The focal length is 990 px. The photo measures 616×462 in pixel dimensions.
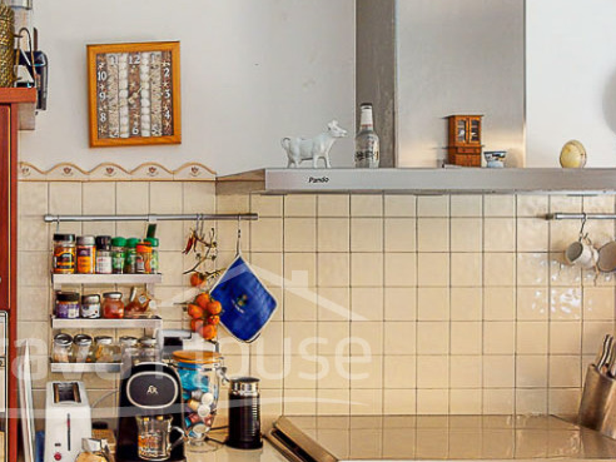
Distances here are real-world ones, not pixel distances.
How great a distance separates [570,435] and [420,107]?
0.97 m

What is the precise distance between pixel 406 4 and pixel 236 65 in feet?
1.60

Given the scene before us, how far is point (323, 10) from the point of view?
3.13 metres

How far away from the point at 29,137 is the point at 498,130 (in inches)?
51.5

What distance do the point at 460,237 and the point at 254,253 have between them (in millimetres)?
621

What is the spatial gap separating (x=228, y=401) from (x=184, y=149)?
754 mm

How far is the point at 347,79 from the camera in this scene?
3140 millimetres

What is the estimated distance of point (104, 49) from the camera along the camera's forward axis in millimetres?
2891

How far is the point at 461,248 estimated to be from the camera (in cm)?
320

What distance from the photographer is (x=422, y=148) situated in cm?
293

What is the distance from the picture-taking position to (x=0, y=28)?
2.30 m

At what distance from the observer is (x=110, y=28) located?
115 inches

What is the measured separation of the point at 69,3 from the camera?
2.90 m

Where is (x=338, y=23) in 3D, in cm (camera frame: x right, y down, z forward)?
(6, -61, 315)

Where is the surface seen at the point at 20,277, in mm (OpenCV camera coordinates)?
(-834, 127, 2821)

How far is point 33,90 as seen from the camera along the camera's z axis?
2227 millimetres

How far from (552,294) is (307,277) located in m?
0.75

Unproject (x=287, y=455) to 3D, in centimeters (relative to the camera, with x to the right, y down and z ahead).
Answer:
(-6, 60, 271)
